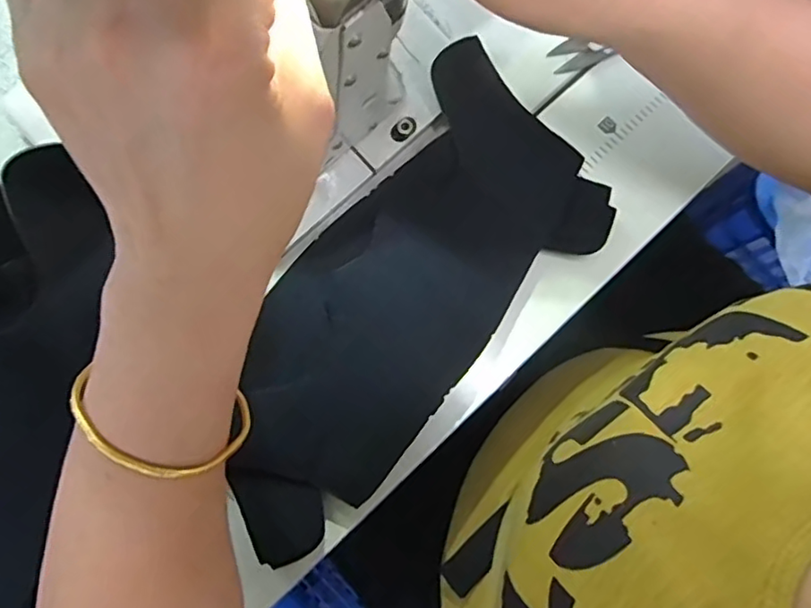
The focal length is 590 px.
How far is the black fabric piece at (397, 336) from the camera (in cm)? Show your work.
Edges: (562, 137), (232, 491)
Actual span ≈ 29.2 cm
Apparent span = √((562 - 232)² + (491 - 137)²) = 484 px
Distance from the camera = focal length × actual span / apparent span = 590 × 29.2 / 484 = 35.6 cm
